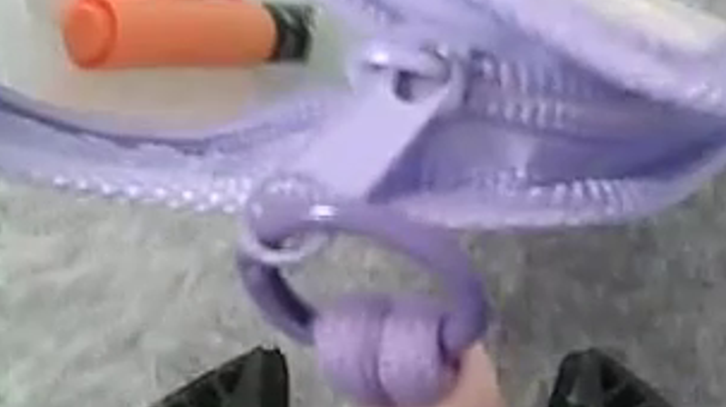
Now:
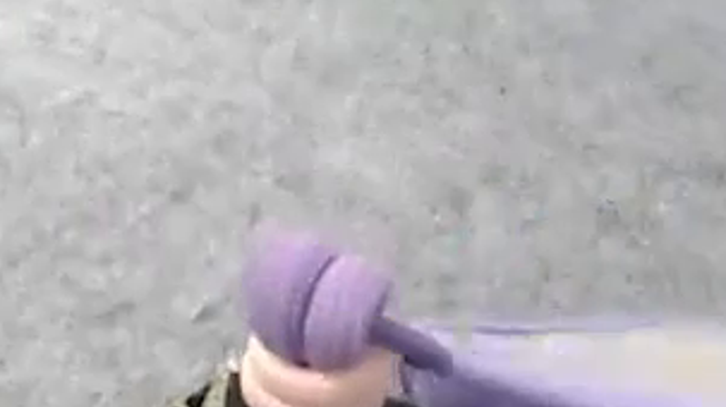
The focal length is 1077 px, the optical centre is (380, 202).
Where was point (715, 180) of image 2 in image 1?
out of view
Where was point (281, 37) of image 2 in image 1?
out of view
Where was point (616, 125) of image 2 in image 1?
out of view
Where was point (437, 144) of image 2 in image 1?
out of view
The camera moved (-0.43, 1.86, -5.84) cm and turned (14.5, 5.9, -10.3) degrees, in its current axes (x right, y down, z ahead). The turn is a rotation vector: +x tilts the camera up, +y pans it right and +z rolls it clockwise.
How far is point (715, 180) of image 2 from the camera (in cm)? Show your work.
In image 1: out of view, so can't triangulate
Estimated depth ≈ 38.6 cm
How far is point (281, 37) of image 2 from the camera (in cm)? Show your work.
In image 1: out of view, so can't triangulate
Estimated depth ≈ 46.6 cm
